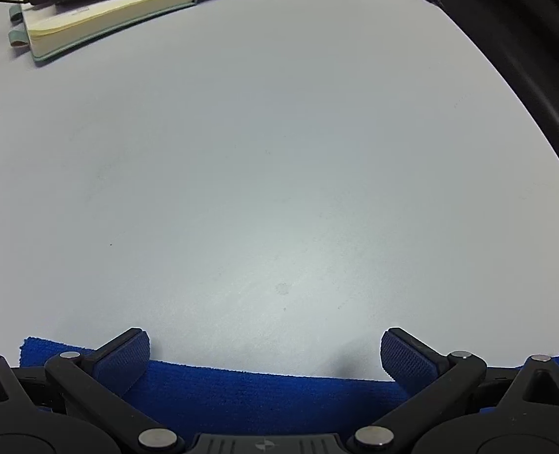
**Question:** Point (150, 258) is how far from the camera? A rough figure will do.
**Answer:** 187mm

**Question:** Point (417, 64) is how far from the camera? A rough figure will do.
**Answer:** 289mm

**Question:** Point (197, 34) is how far from the camera? A rough figure will do.
**Answer:** 261mm

**Question:** Point (498, 19) is how far from the camera? A rough figure will do.
**Answer:** 1163mm

**Question:** Point (510, 19) is how far from the camera? A rough figure will do.
**Answer:** 1200mm

